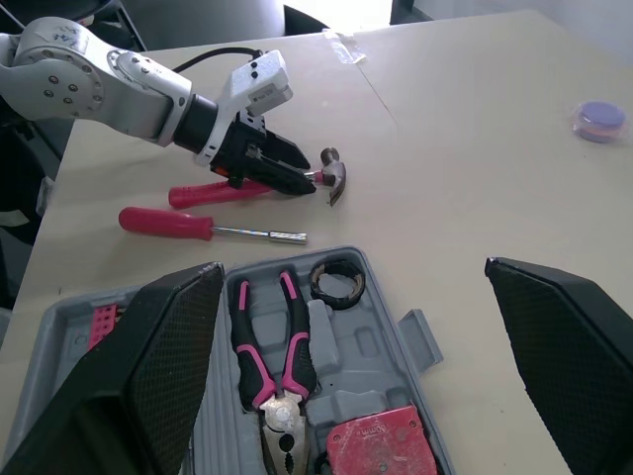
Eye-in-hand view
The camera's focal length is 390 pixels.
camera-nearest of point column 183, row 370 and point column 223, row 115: point column 183, row 370
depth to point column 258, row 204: 40.6 cm
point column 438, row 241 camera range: 36.8 cm
